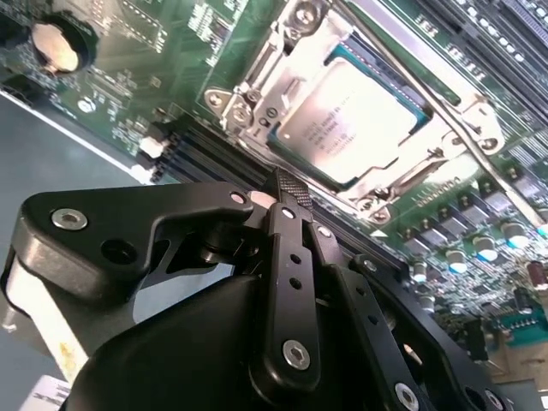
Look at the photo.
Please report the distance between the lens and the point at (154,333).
6 centimetres
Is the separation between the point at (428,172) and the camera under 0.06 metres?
no
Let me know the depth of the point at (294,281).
8 centimetres
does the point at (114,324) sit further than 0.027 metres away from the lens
yes
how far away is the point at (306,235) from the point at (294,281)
4 centimetres
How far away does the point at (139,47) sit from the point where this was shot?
14 centimetres
